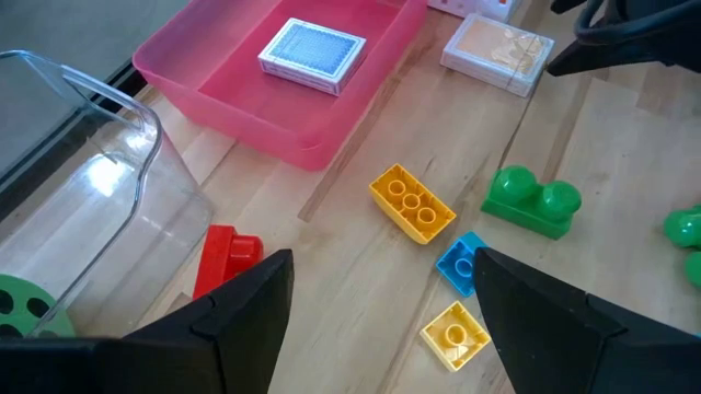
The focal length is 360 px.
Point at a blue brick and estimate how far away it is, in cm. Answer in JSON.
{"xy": [456, 262], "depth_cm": 25.3}
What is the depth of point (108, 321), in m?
0.263
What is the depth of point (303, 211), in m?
0.298
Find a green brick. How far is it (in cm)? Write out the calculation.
Location: (537, 206)
Edge pixels: (523, 225), (539, 184)
Size in pixels = sqrt((539 - 523)^2 + (225 - 184)^2) = 44 px
Actual size ≈ 3.4 cm
Distance from the camera = focal length * actual size / size in pixels = 360 * 3.4 / 44 = 27.8 cm
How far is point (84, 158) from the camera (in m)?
0.332
